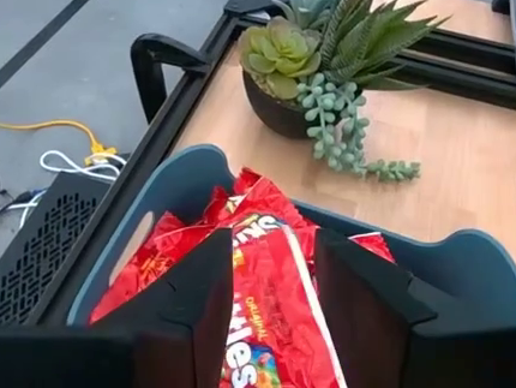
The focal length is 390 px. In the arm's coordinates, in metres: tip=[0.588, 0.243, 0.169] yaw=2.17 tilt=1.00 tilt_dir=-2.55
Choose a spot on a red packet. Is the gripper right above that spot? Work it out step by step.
Red packet: at (262, 304)
Spot straight below the gripper: (269, 316)
Error right in the image ≈ -0.002 m
Error up in the image ≈ 0.005 m
Image right, in the arm's axes = (cos(yaw), sin(yaw)) = (cos(2.17), sin(2.17)) = (-0.564, 0.826)
Image up, in the arm's axes = (-sin(yaw), cos(yaw)) = (-0.826, -0.564)
Move = error right × image right + error up × image up = -0.002 × (-0.564, 0.826) + 0.005 × (-0.826, -0.564) = (-0.003, -0.004) m
Target = tip + move = (0.588, 0.243) + (-0.003, -0.004) = (0.585, 0.239) m
Distance to move = √((-0.003)² + (-0.004)²) = 0.005 m
Lined up (within 0.02 m)? 0.005 < 0.02, so yes
